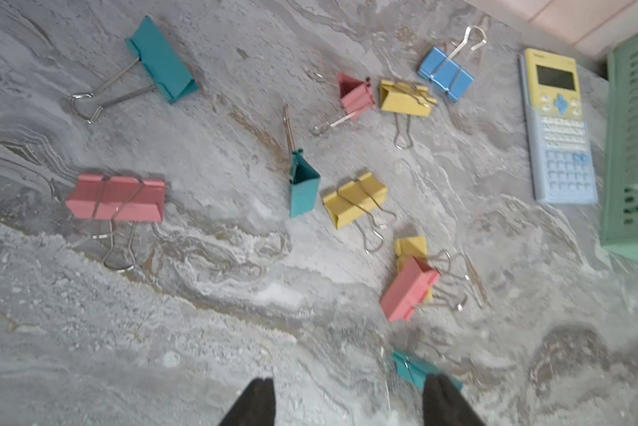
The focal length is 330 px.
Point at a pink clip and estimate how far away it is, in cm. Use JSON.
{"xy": [416, 277], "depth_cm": 24.9}
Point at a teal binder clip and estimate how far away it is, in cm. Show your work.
Location: (148, 45)
Edge pixels: (82, 119), (174, 51)
Apparent size = sqrt((174 - 82)^2 + (119 - 51)^2) = 114 px
True size ≈ 7.6 cm
Distance = focal length * true size / apparent size = 330 * 7.6 / 114 = 22.0 cm
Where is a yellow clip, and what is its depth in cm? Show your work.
Location: (358, 197)
Edge pixels: (329, 214), (382, 183)
Apparent size = sqrt((382 - 329)^2 + (214 - 183)^2) = 61 px
True size ≈ 5.1 cm
Distance = focal length * true size / apparent size = 330 * 5.1 / 61 = 27.6 cm
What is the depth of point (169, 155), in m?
0.239
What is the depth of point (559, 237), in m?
0.355
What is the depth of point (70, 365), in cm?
20.3
